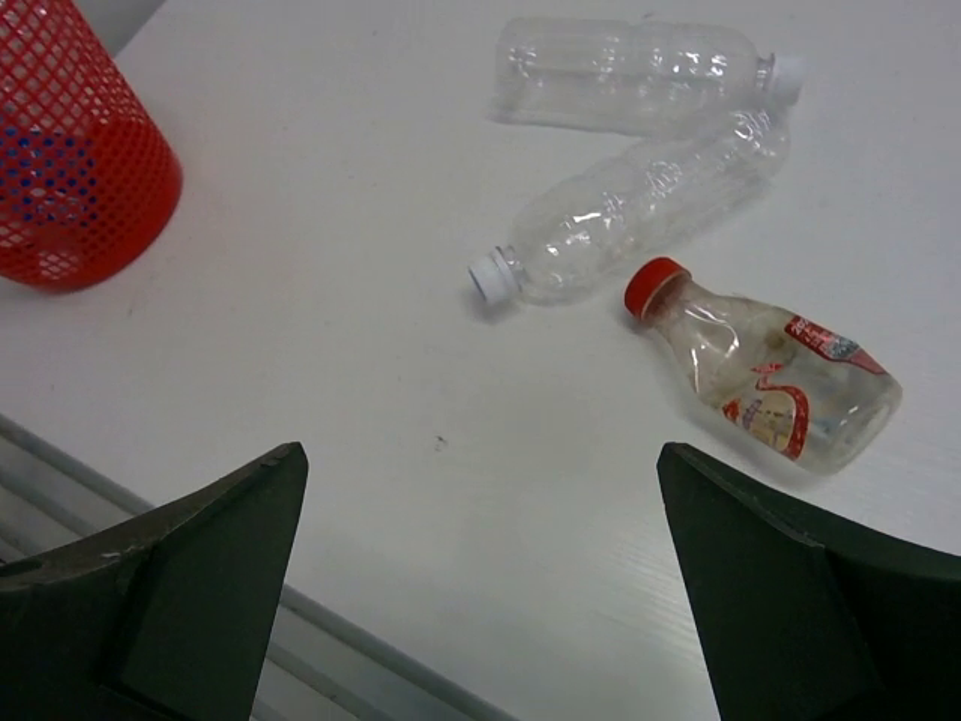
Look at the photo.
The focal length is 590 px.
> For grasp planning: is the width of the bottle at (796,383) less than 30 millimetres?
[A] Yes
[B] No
[B] No
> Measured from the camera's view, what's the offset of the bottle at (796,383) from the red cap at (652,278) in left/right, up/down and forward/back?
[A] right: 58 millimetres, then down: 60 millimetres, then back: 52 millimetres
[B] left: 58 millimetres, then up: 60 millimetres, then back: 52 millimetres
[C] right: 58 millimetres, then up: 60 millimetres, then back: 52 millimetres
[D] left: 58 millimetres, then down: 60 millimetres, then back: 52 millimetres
[A] right: 58 millimetres, then down: 60 millimetres, then back: 52 millimetres
